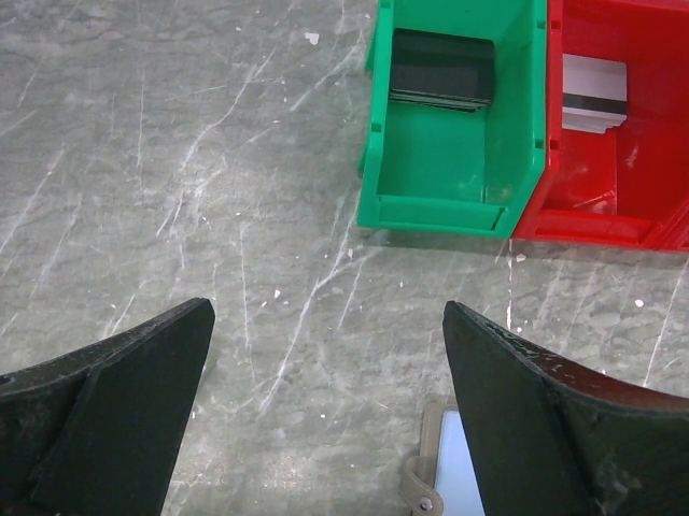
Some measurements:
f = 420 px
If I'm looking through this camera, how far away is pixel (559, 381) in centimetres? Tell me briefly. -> The camera is separated from pixel (559, 381) by 8.1cm.
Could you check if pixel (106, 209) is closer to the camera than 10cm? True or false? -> False
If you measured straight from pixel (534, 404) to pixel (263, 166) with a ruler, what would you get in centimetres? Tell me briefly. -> Measured point to point, pixel (534, 404) and pixel (263, 166) are 30.1cm apart.
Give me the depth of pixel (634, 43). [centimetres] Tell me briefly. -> The image puts pixel (634, 43) at a depth of 34.3cm.
